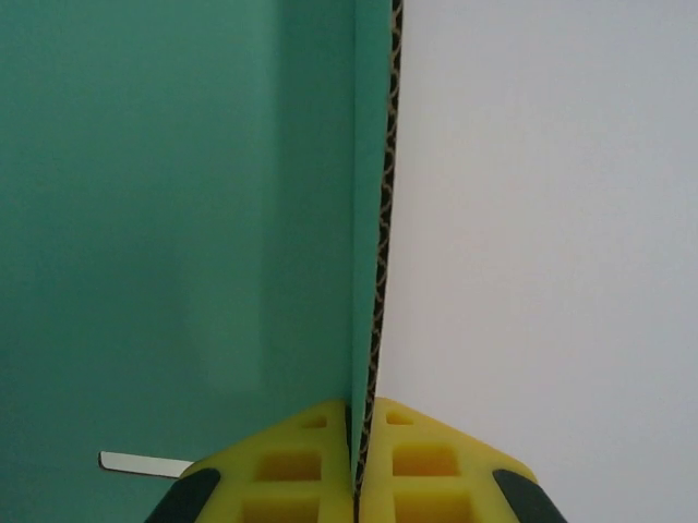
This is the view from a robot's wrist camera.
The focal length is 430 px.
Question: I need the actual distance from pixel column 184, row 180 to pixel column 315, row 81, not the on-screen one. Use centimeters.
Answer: 3.7 cm.

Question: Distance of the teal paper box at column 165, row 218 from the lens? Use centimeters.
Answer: 9.9 cm.

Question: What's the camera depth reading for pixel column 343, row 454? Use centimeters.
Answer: 6.8 cm.

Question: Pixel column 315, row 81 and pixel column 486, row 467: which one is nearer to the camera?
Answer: Pixel column 486, row 467.

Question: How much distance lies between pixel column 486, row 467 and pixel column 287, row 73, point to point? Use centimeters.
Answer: 8.5 cm.

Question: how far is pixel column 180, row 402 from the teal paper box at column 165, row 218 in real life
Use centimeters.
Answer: 4.8 cm.

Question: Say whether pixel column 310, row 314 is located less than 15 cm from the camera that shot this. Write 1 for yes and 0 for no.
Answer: 1

